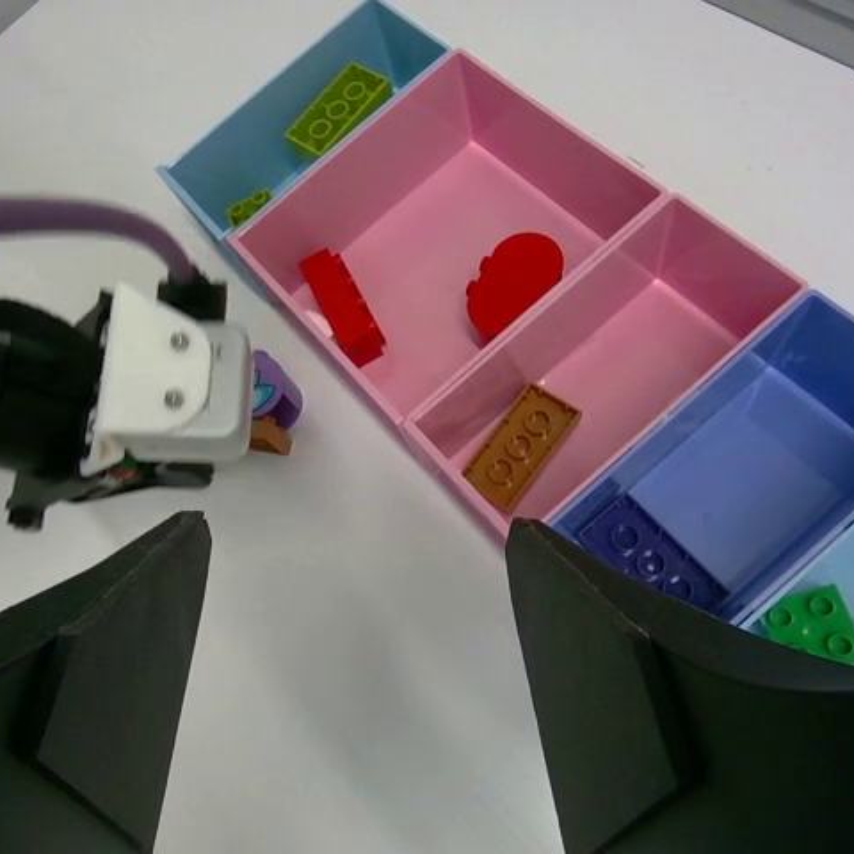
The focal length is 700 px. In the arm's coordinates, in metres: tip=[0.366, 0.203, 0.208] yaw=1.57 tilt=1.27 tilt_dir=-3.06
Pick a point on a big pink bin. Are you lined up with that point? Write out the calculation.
Big pink bin: at (461, 164)
Spot straight below the gripper: (466, 646)
Gap right in the picture ~ 0.017 m
Gap up in the picture ~ 0.288 m
Picture right, in the arm's axes = (cos(yaw), sin(yaw)) = (cos(1.57), sin(1.57)) = (0.001, 1.000)
Picture up, in the arm's axes = (-sin(yaw), cos(yaw)) = (-1.000, 0.001)
Move = gap right * picture right + gap up * picture up = 0.017 * (0.001, 1.000) + 0.288 * (-1.000, 0.001) = (-0.288, 0.017) m
Goal = tip + move = (0.366, 0.203) + (-0.288, 0.017) = (0.078, 0.220) m
Length of the move = sqrt((-0.288)**2 + 0.017**2) = 0.289 m
Lined up (within 0.02 m)? 0.289 >= 0.02, so no
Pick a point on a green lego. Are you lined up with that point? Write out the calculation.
Green lego: at (358, 93)
Spot straight below the gripper: (466, 646)
Gap right in the picture ~ -0.039 m
Gap up in the picture ~ 0.321 m
Picture right, in the arm's axes = (cos(yaw), sin(yaw)) = (cos(1.57), sin(1.57)) = (0.001, 1.000)
Picture up, in the arm's axes = (-sin(yaw), cos(yaw)) = (-1.000, 0.001)
Move = gap right * picture right + gap up * picture up = -0.039 * (0.001, 1.000) + 0.321 * (-1.000, 0.001) = (-0.321, -0.039) m
Goal = tip + move = (0.366, 0.203) + (-0.321, -0.039) = (0.045, 0.164) m
Length of the move = sqrt((-0.321)**2 + (-0.039)**2) = 0.323 m
Lined up (within 0.02 m)? 0.323 >= 0.02, so no
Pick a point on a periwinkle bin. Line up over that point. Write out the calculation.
Periwinkle bin: at (797, 435)
Spot straight below the gripper: (466, 646)
Gap right in the picture ~ 0.166 m
Gap up in the picture ~ 0.091 m
Picture right, in the arm's axes = (cos(yaw), sin(yaw)) = (cos(1.57), sin(1.57)) = (0.001, 1.000)
Picture up, in the arm's axes = (-sin(yaw), cos(yaw)) = (-1.000, 0.001)
Move = gap right * picture right + gap up * picture up = 0.166 * (0.001, 1.000) + 0.091 * (-1.000, 0.001) = (-0.091, 0.166) m
Goal = tip + move = (0.366, 0.203) + (-0.091, 0.166) = (0.275, 0.369) m
Length of the move = sqrt((-0.091)**2 + 0.166**2) = 0.189 m
Lined up to begin with (within 0.02 m)? 0.189 >= 0.02, so no
